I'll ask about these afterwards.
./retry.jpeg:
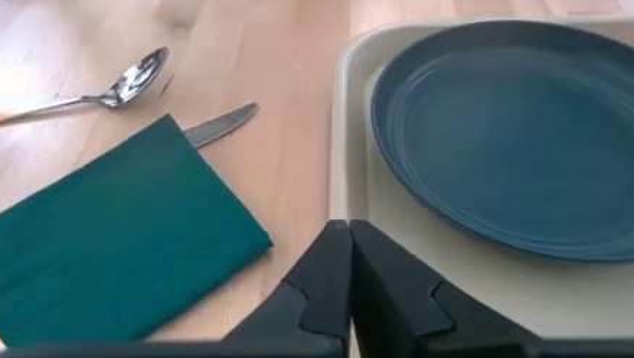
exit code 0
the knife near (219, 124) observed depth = 32.7 centimetres
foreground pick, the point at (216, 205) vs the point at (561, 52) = The point at (216, 205)
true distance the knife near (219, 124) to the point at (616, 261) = 24.5 centimetres
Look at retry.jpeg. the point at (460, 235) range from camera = 25.7 centimetres
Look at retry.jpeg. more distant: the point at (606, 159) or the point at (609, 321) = The point at (606, 159)
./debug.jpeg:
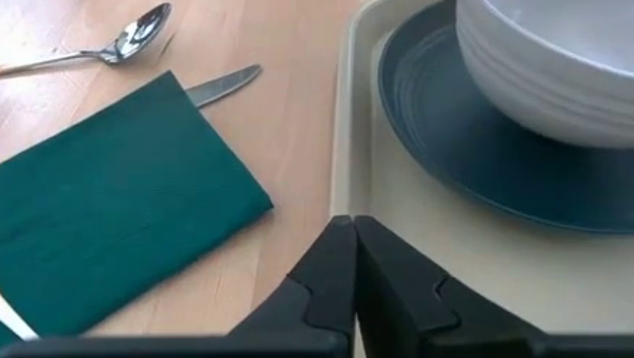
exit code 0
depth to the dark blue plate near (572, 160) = 25.9 centimetres
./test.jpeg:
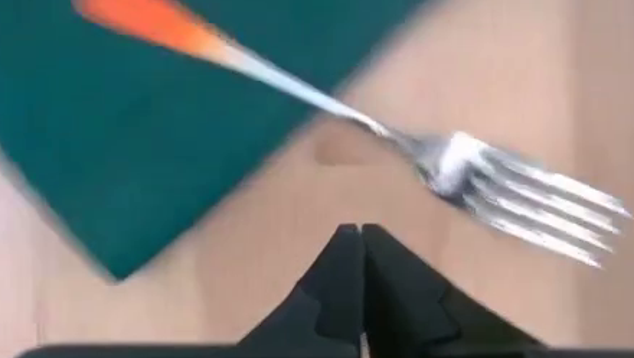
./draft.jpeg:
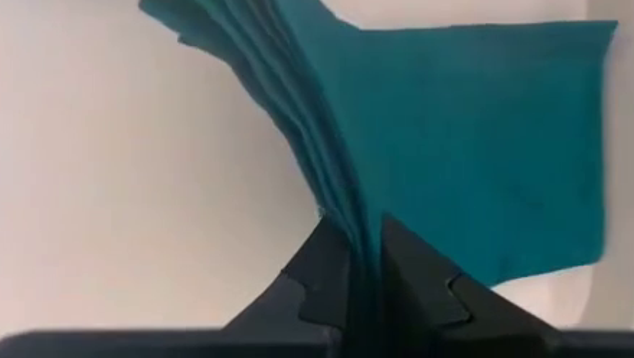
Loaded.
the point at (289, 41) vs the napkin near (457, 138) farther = The napkin near (457, 138)
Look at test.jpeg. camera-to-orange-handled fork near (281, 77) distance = 15.8 centimetres
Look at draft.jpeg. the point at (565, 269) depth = 21.1 centimetres
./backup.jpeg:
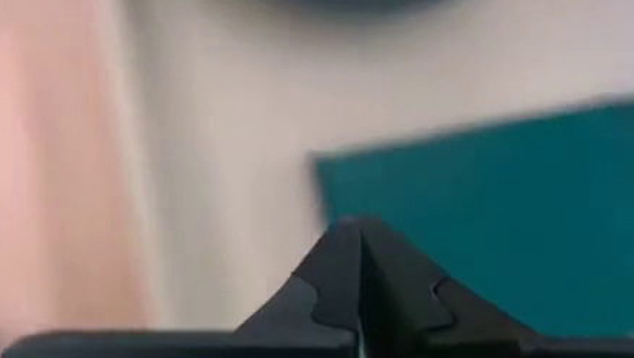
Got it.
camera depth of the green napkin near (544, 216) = 21.3 centimetres
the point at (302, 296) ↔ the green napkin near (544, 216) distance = 17.8 centimetres
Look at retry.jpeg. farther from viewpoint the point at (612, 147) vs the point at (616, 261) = The point at (612, 147)
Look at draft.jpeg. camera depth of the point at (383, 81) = 18.6 centimetres
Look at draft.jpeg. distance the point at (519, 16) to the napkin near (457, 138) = 6.8 centimetres
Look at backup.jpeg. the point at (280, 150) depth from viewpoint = 20.2 centimetres
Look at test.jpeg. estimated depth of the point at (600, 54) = 15.0 centimetres
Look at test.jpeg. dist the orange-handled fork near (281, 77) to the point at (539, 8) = 8.7 centimetres
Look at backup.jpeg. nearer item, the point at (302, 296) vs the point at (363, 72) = The point at (302, 296)
